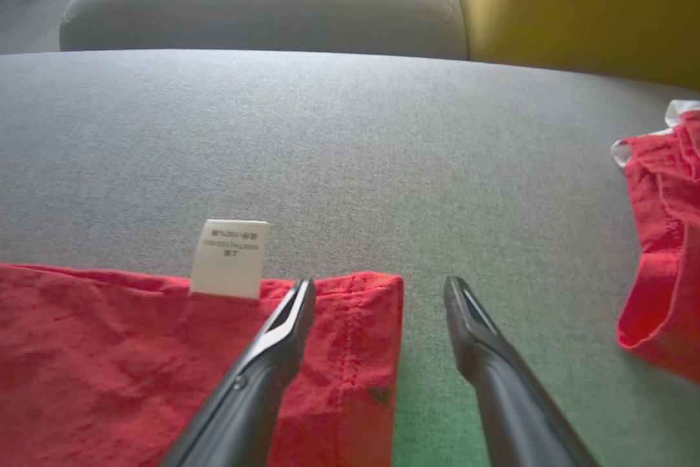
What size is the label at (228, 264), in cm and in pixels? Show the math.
True span: about 3.1 cm
Endpoints: (225, 295), (233, 220)
Span in pixels = sqrt((233 - 225)^2 + (295 - 220)^2) = 75 px
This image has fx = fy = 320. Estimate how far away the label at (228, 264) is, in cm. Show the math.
Distance from the camera = focal length * true span / span in pixels = 320 * 3.1 / 75 = 13.2 cm
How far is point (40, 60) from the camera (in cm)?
24.4
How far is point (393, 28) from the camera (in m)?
0.410
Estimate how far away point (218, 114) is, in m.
0.202
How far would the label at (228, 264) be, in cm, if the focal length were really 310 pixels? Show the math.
Distance from the camera = focal length * true span / span in pixels = 310 * 3.1 / 75 = 12.8 cm
